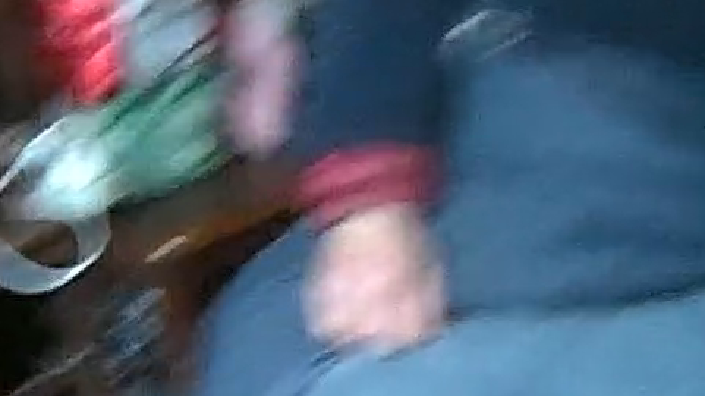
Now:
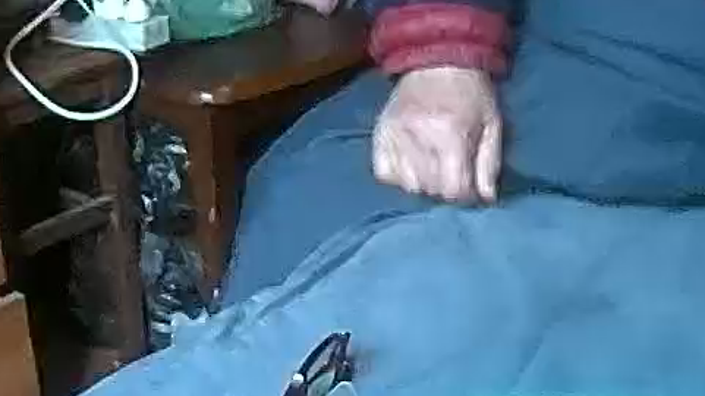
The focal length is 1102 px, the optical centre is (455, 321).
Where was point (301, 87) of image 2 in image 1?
[253, 229]
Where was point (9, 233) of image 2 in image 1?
out of view
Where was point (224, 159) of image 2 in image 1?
[188, 306]
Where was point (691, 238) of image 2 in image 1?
[629, 334]
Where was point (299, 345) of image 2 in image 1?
out of view
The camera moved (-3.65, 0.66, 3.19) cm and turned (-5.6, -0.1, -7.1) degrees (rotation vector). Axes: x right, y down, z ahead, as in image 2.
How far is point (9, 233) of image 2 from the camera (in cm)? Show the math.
Same point in image 1: out of view, so can't triangulate
Estimated depth ≈ 125.1 cm
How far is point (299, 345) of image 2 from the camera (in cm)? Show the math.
Same point in image 1: out of view, so can't triangulate
Estimated depth ≈ 62.4 cm
